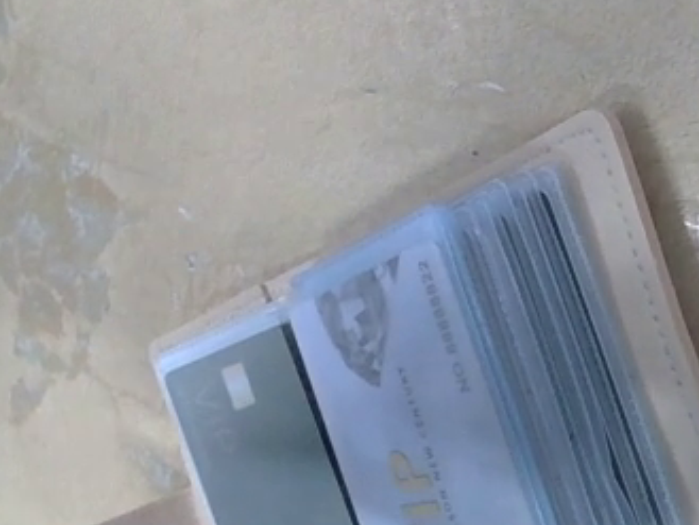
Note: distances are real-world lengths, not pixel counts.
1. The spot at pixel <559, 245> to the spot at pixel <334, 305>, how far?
5.1 cm
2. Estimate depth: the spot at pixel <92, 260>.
About 29.2 cm.
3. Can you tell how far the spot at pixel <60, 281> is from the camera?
The camera is 30.8 cm from the spot at pixel <60, 281>.
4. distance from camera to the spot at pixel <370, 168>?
It's about 20.7 cm away.
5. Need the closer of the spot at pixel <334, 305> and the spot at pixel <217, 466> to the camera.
The nearer one is the spot at pixel <334, 305>.
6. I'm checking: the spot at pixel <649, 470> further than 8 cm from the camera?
yes
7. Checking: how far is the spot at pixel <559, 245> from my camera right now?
I'd estimate 16.4 cm.
